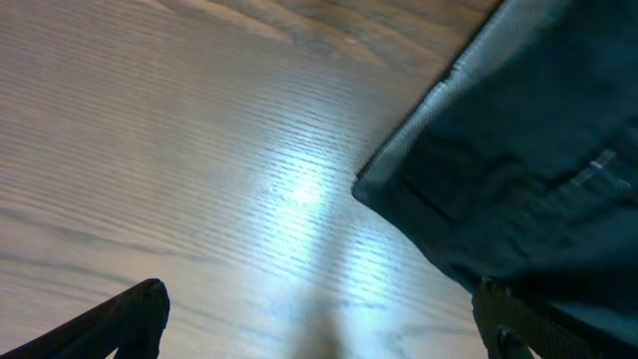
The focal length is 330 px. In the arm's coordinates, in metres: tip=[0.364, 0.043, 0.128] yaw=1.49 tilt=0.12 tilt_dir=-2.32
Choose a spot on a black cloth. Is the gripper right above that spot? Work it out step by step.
Black cloth: pixel (508, 193)
Where the gripper would land: (340, 155)
Error right in the picture ≈ 0.116 m
Error up in the picture ≈ -0.022 m
Picture right, in the arm's axes = (cos(yaw), sin(yaw)) = (cos(1.49), sin(1.49)) = (0.081, 0.997)
Picture up, in the arm's axes = (-sin(yaw), cos(yaw)) = (-0.997, 0.081)
Move = error right × picture right + error up × picture up = 0.116 × (0.081, 0.997) + (-0.022) × (-0.997, 0.081) = (0.031, 0.114) m
Goal = tip + move = (0.364, 0.043) + (0.031, 0.114) = (0.395, 0.157) m
Distance to move = √(0.031² + 0.114²) = 0.118 m
Lined up (within 0.02 m)? 0.118 ≥ 0.02, so no
